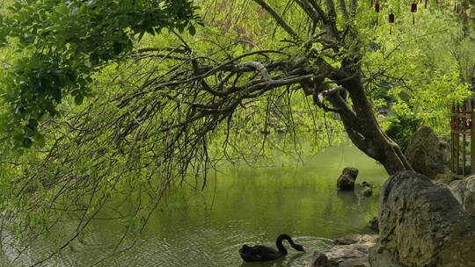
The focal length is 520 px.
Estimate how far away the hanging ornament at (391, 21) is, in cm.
536.3
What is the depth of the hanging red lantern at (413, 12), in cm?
514.8
